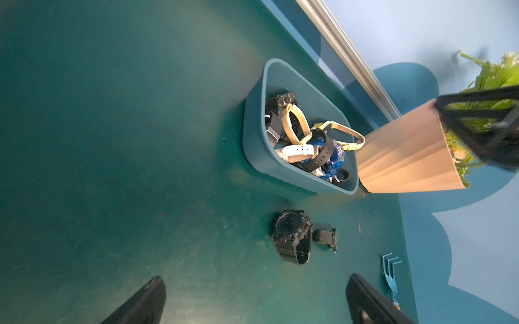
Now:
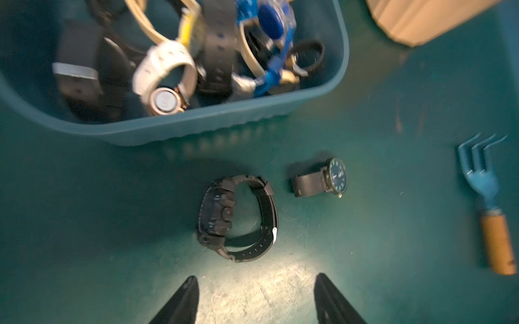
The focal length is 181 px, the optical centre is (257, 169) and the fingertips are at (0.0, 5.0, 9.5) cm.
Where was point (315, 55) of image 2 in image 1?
[342, 176]
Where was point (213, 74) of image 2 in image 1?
[313, 162]
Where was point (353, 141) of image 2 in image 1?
[340, 226]
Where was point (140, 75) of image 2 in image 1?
[291, 148]
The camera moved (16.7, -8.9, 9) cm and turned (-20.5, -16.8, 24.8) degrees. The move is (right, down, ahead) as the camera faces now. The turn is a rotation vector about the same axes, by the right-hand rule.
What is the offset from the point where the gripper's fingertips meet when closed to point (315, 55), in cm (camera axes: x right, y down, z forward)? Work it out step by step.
In image 1: (342, 176)
Lens distortion: small
With the camera's turn undone = (342, 176) rotated by (20.5, 16.8, -24.8) degrees = (409, 40)
Parallax in x = 409 − 315 = 94 px
Pixels from centre = 409 − 257 = 152 px
Depth = (focal length × move right − pixels from centre × move ahead) / parallax = (181 × 16.7 − 152 × 9) / 94 = (3022.7 − 1368) / 94 = 1654.7 / 94 = 17.6 cm
Right of the camera ≈ 5.7 cm
Down from the camera ≈ -10.4 cm
From the fingertips = (right, down, depth) − fingertips = (5.7, -10.4, 17.6) − (0.0, 5.0, 9.5) = (5.7, -15.4, 8.1) cm
If I closed now, would that point be between the fingertips? no
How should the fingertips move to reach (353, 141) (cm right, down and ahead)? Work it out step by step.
In image 1: (340, 226)
Lens distortion: small
With the camera's turn undone = (340, 226) rotated by (20.5, 16.8, -24.8) degrees = (420, 105)
Parallax in x = 420 − 353 = 67 px
Pixels from centre = 420 − 257 = 163 px
Depth = (focal length × move right − pixels from centre × move ahead) / parallax = (181 × 16.7 − 163 × 9) / 67 = (3022.7 − 1467) / 67 = 1555.7 / 67 = 23.2 cm
Right of the camera ≈ 12.4 cm
Down from the camera ≈ -3.3 cm
From the fingertips = (right, down, depth) − fingertips = (12.4, -3.3, 23.2) − (0.0, 5.0, 9.5) = (12.4, -8.3, 13.7) cm
If I closed now, would that point be between the fingertips? no
